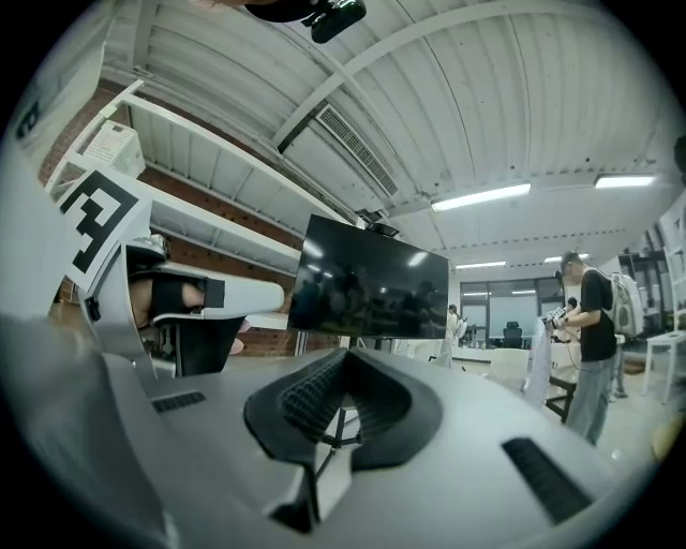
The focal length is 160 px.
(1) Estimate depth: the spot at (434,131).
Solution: approximately 1.20m
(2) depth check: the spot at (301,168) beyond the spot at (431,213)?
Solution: no
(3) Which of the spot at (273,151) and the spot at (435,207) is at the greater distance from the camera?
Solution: the spot at (435,207)
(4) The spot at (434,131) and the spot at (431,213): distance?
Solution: approximately 1.49m
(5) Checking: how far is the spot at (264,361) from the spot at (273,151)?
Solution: approximately 2.00m
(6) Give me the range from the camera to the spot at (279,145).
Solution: approximately 1.42m
